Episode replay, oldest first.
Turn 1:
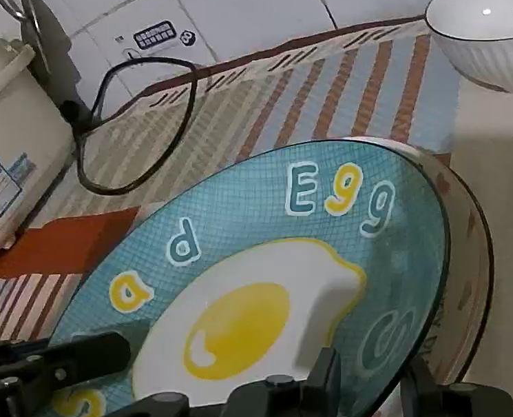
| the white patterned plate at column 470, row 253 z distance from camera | 166 mm. |
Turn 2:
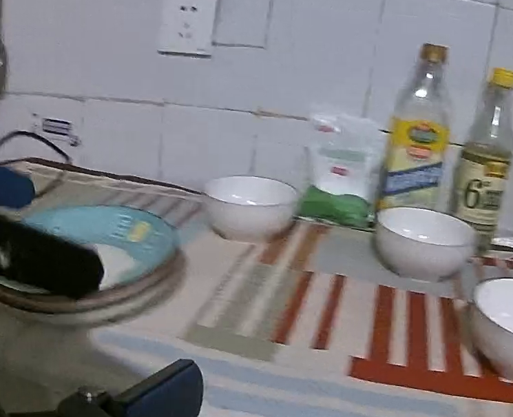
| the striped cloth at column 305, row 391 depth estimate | 366 mm. |
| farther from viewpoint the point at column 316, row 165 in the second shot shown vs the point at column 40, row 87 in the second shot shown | The point at column 40, row 87 in the second shot shown. |
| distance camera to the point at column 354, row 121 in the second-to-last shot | 363 mm. |
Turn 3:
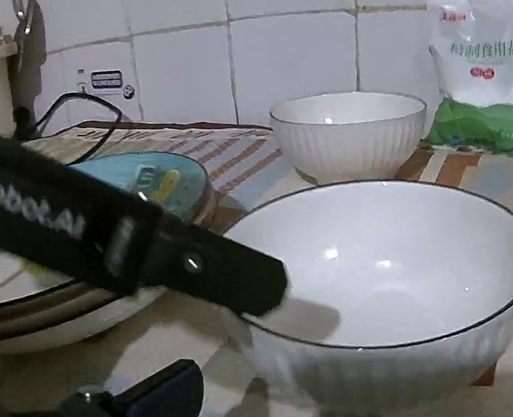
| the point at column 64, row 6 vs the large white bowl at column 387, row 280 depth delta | 462 mm. |
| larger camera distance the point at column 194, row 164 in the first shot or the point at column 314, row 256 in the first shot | The point at column 194, row 164 in the first shot. |
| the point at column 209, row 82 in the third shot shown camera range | 607 mm. |
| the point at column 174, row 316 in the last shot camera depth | 262 mm. |
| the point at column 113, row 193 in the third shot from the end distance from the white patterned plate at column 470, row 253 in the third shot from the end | 403 mm. |
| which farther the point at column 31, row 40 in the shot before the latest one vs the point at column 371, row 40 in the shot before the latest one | The point at column 31, row 40 in the shot before the latest one. |
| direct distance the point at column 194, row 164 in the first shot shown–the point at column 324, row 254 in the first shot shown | 263 mm. |
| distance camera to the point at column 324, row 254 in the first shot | 213 mm. |
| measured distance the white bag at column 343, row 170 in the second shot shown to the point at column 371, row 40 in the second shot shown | 183 mm. |
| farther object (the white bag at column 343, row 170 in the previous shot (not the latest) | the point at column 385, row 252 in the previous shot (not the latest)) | The white bag at column 343, row 170 in the previous shot (not the latest). |
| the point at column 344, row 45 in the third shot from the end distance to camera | 456 mm. |
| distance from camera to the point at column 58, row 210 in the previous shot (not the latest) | 555 mm. |
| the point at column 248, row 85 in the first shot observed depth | 508 mm. |
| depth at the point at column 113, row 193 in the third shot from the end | 503 mm. |
